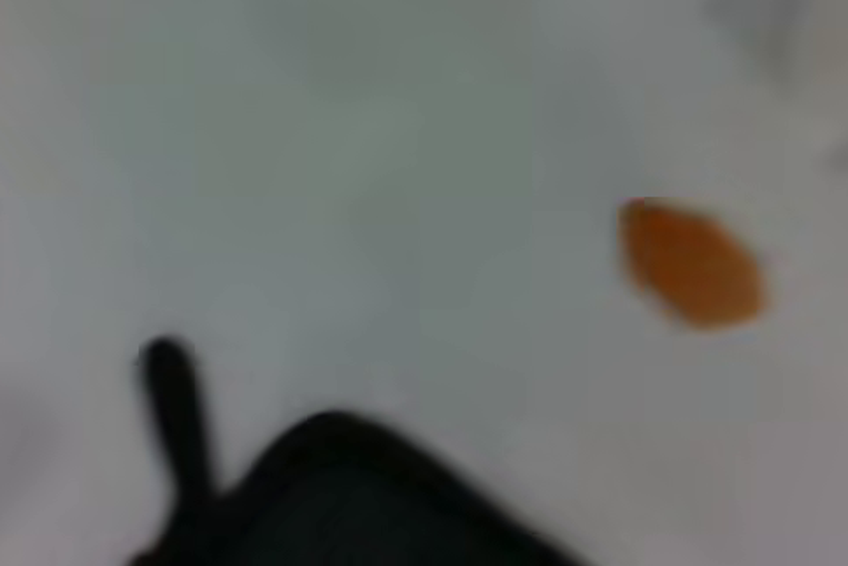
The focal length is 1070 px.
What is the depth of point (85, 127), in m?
0.34
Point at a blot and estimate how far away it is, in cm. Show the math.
Position in the image: (692, 261)
Edges: (620, 206), (754, 317)
Span in pixels = sqrt((754 - 620)^2 + (317 - 206)^2) = 174 px
Actual span ≈ 5.8 cm
Distance from the camera = focal length * actual span / span in pixels = 1070 * 5.8 / 174 = 35.7 cm
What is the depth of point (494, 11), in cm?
40.6
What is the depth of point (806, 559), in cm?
33.1
